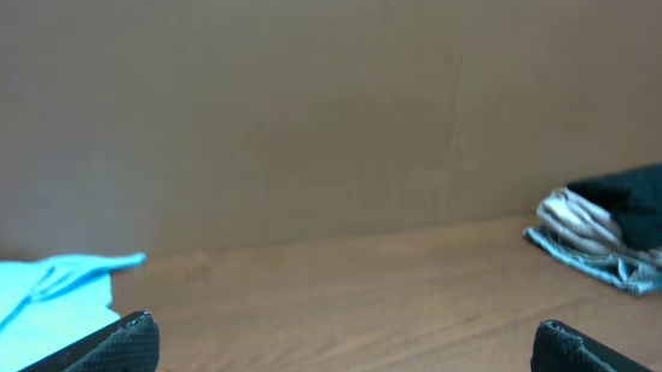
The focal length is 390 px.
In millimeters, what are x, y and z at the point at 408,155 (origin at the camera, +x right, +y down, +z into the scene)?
(132, -52, 659)

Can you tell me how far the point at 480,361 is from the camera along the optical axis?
0.419 m

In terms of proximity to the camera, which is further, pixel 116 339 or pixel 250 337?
pixel 250 337

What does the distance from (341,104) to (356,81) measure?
0.134ft

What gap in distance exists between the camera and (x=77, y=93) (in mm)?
515

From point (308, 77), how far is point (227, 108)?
0.122m

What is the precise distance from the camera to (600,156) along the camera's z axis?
2.481ft

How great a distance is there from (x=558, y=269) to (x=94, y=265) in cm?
69.3

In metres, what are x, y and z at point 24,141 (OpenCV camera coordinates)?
(-0.399, -0.057, 0.527)

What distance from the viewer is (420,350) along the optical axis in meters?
0.436

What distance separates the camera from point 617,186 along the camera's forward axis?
1.897 feet

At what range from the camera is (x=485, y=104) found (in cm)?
64.9

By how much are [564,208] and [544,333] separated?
617mm

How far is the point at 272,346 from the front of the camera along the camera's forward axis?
45.0 cm

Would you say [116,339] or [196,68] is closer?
[116,339]

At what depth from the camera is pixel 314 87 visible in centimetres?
57.7

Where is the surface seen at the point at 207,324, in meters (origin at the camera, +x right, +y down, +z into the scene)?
(-0.152, 0.170, 0.485)

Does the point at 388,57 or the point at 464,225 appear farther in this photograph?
the point at 464,225

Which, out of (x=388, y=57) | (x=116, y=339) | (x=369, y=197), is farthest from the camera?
(x=369, y=197)

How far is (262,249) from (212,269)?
0.090 m

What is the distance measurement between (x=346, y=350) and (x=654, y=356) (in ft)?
1.140

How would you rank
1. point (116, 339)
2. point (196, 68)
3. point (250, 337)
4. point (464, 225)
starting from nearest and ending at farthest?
1. point (116, 339)
2. point (250, 337)
3. point (196, 68)
4. point (464, 225)

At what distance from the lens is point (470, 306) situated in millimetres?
507
